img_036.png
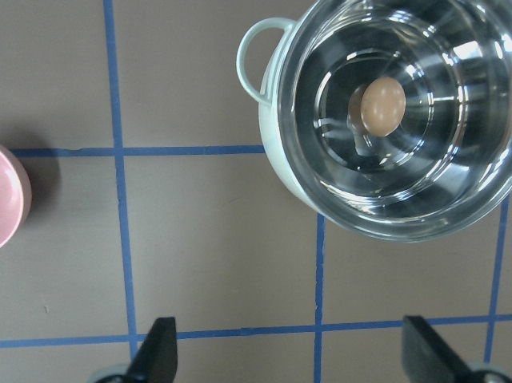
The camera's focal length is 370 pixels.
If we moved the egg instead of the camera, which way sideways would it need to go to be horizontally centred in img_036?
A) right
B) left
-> B
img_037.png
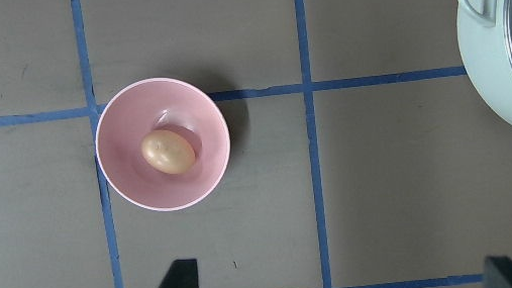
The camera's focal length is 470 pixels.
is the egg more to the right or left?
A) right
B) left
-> B
